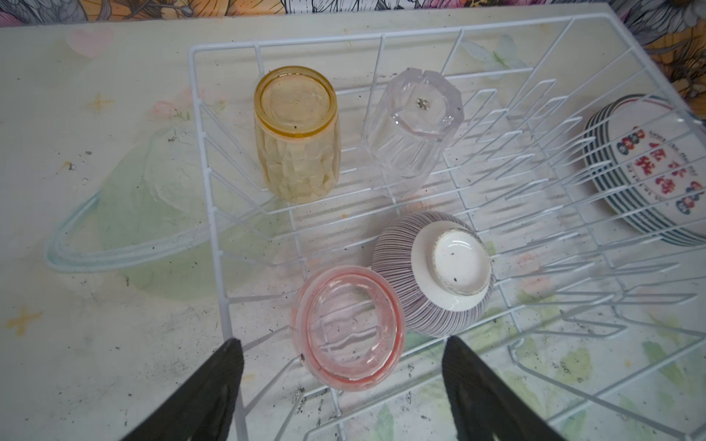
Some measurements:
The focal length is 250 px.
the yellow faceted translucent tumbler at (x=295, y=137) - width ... 6.5 centimeters
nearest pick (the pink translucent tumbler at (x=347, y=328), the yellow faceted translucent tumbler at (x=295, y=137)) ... the yellow faceted translucent tumbler
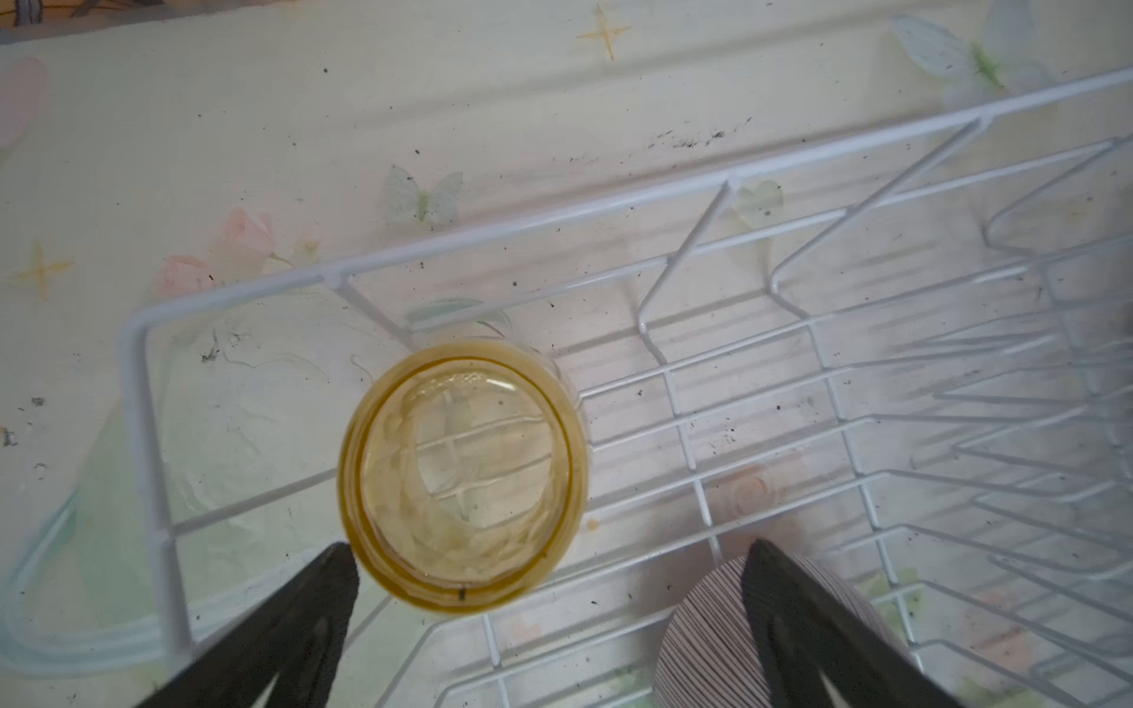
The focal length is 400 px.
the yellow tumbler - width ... 6.2 centimeters
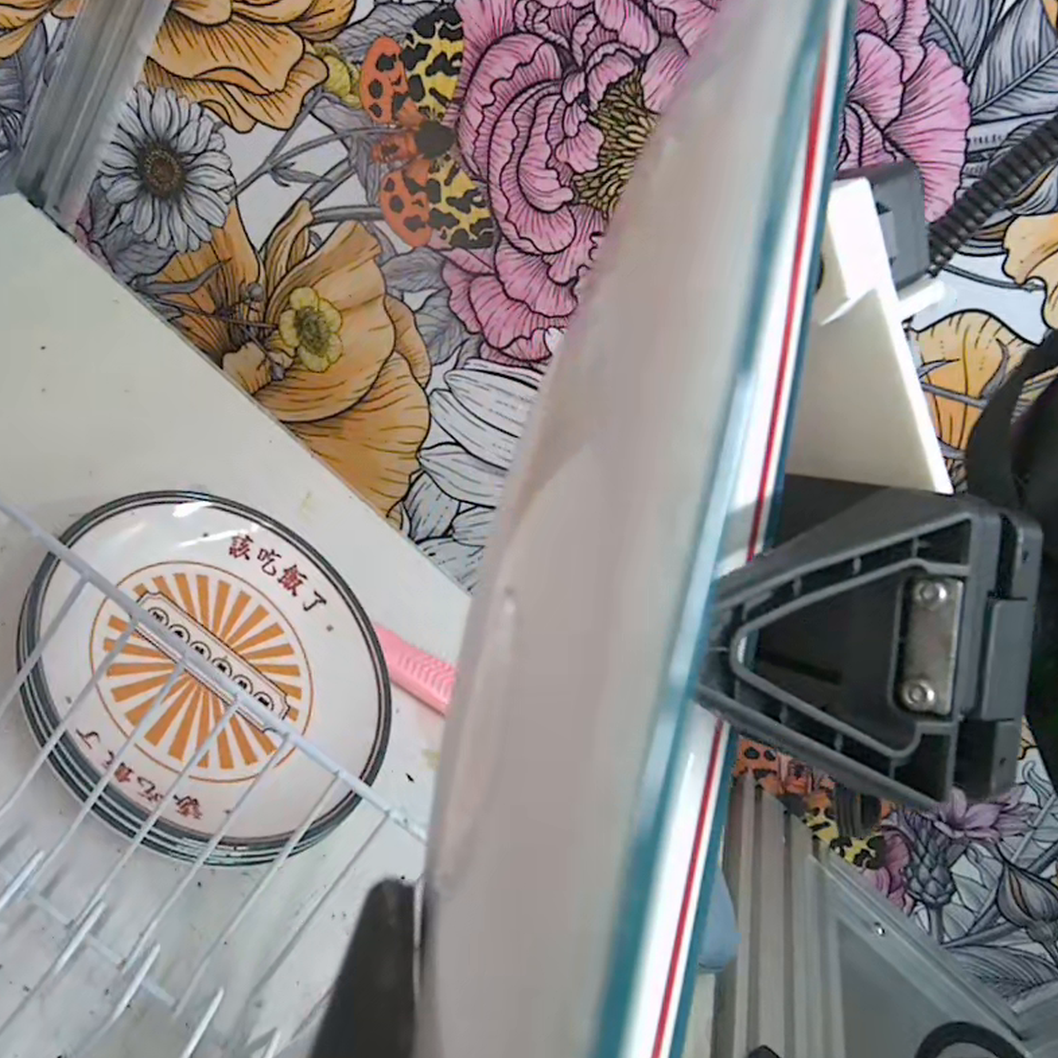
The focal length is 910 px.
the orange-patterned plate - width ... 17.4 centimeters
